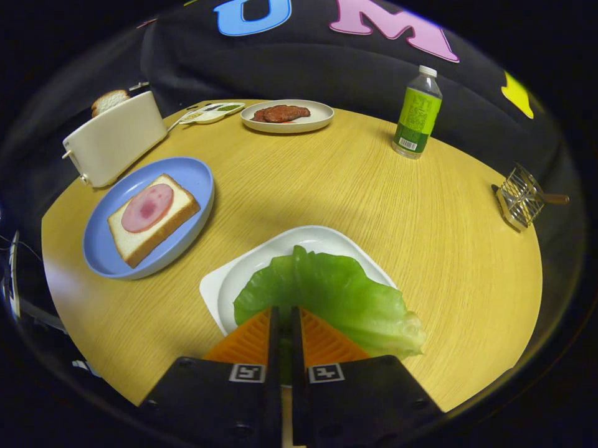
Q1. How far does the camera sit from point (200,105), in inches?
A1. 22.8

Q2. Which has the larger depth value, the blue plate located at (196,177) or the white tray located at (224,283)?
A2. blue plate

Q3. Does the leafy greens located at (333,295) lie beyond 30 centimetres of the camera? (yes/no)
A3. No.

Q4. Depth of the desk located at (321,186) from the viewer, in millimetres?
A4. 250

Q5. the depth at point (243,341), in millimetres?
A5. 90

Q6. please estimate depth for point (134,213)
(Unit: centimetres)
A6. 18.9

